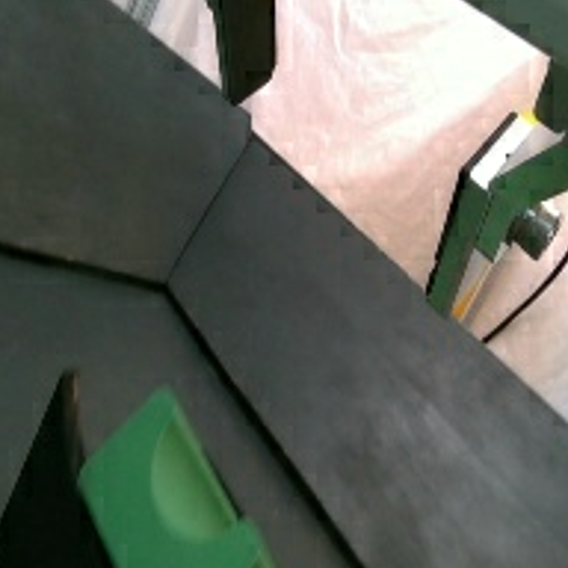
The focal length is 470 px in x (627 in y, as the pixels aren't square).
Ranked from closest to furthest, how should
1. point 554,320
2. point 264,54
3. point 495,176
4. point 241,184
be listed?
point 495,176, point 264,54, point 554,320, point 241,184

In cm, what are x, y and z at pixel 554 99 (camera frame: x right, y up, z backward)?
(5.3, 2.7, -8.7)

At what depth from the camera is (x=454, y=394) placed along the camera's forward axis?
1.326ft

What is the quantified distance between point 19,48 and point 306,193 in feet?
0.989

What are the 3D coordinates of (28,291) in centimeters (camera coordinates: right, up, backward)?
(-18.7, -0.4, -34.7)

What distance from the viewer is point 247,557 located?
0.453 ft

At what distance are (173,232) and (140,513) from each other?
0.366m

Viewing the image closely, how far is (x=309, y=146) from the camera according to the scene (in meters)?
0.667

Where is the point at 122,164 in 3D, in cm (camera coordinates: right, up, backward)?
(-15.4, 8.6, -44.8)

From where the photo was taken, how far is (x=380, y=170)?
23.90 inches

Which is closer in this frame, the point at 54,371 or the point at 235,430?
the point at 54,371

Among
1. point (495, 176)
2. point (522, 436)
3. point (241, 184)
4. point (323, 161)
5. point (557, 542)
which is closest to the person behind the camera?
point (495, 176)

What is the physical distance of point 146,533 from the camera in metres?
0.146

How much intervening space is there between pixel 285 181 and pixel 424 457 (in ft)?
0.962

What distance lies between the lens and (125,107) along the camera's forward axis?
0.456 m

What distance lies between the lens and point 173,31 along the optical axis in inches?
36.26

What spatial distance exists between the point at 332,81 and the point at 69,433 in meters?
0.587

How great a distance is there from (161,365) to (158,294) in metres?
0.104

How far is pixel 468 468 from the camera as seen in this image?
0.368 m

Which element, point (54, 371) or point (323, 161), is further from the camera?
point (323, 161)

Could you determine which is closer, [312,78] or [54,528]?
[54,528]

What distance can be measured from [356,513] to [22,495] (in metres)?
0.242

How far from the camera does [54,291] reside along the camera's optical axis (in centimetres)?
37.0
